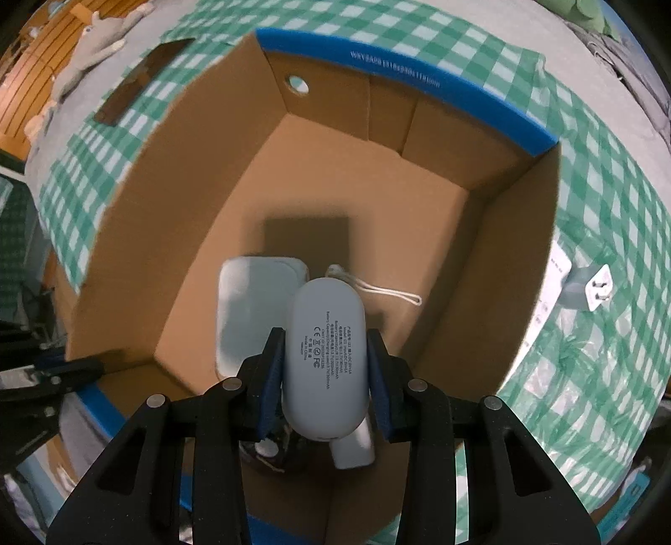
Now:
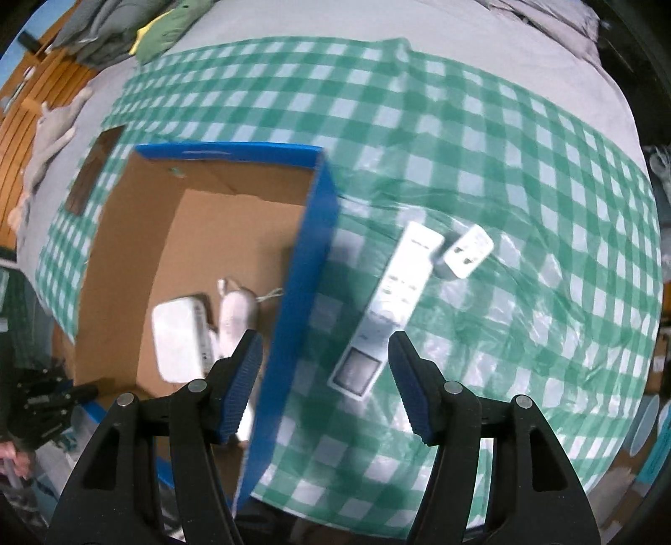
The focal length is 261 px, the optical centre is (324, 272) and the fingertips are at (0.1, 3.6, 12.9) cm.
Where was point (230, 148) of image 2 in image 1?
[439, 76]
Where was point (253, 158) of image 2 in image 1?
[472, 109]
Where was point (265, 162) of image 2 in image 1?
[486, 123]
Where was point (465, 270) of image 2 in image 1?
[595, 304]
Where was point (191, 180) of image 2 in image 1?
[307, 103]
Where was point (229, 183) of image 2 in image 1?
[373, 124]
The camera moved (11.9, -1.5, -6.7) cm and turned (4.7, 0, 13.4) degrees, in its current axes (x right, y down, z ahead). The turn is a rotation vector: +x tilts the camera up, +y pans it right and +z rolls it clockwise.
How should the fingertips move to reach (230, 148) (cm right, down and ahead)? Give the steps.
Same point in image 1: (439, 76)
Lens distortion: too large to triangulate
Depth by eye ≈ 18.3 cm
Right of the camera ≈ -7.6 cm
Down from the camera ≈ -10.0 cm
Offset = (right, down, depth) − fingertips = (-7.6, -10.0, 18.3) − (0.1, 3.6, 12.9) = (-7.7, -13.6, 5.4) cm
Between the fingers? no
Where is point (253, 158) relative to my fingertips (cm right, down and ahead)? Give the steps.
Same point in image 1: (472, 109)
Lens distortion: too large to triangulate
Depth by eye ≈ 19.4 cm
Right of the camera ≈ -5.9 cm
Down from the camera ≈ -9.4 cm
Offset = (right, down, depth) − fingertips = (-5.9, -9.4, 19.4) − (0.1, 3.6, 12.9) = (-6.0, -13.0, 6.5) cm
Between the fingers? no
